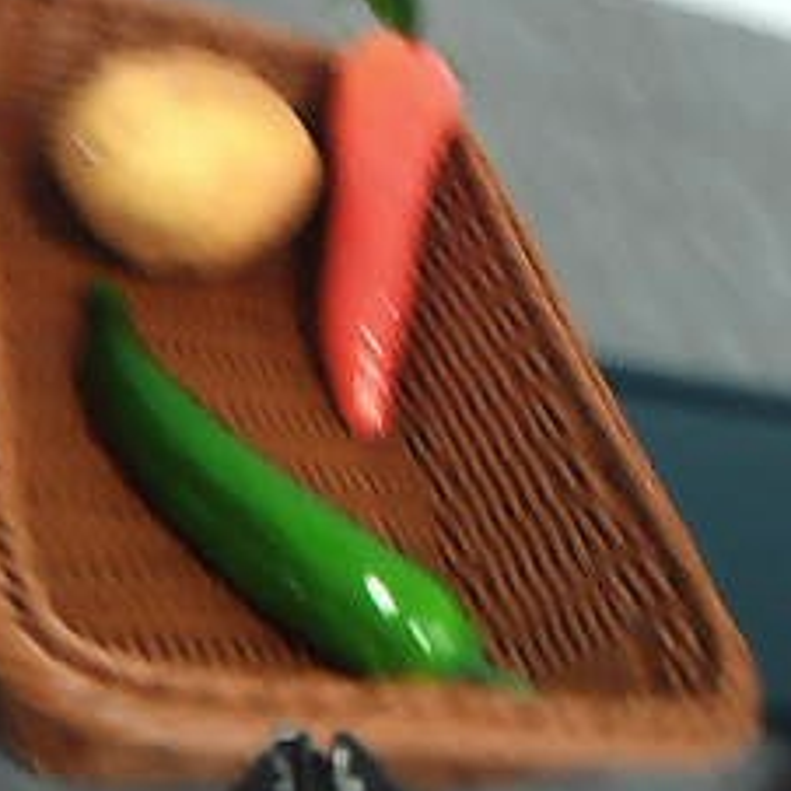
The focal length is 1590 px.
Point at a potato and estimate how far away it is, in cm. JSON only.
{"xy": [183, 159], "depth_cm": 44.1}
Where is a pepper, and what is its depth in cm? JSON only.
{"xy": [274, 526], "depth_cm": 38.1}
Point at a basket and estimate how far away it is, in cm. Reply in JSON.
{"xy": [50, 680], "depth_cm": 28.9}
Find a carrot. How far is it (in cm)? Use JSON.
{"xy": [383, 222], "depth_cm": 48.0}
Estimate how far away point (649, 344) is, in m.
0.604
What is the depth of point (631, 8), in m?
0.861
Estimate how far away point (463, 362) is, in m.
0.475
